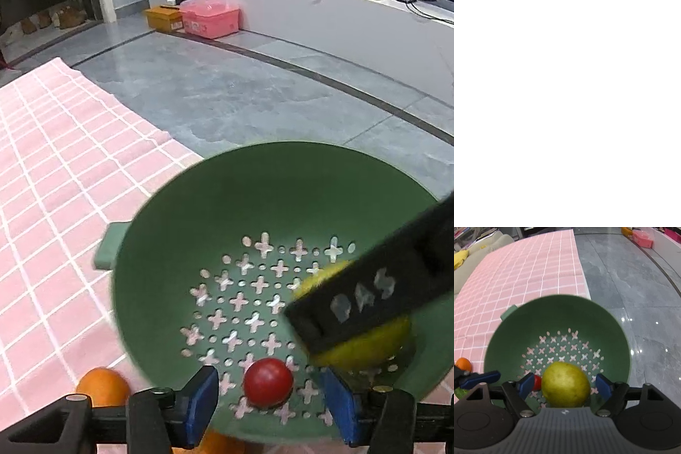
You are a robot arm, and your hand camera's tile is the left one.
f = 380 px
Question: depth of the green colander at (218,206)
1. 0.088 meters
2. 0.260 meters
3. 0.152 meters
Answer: 2

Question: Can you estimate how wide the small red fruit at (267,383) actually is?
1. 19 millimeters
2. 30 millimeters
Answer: 2

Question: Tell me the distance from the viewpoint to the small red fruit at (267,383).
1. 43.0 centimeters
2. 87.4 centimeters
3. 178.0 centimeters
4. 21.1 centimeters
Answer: 4

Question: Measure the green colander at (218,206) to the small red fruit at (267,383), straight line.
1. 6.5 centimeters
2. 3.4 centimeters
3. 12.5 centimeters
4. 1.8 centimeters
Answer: 3

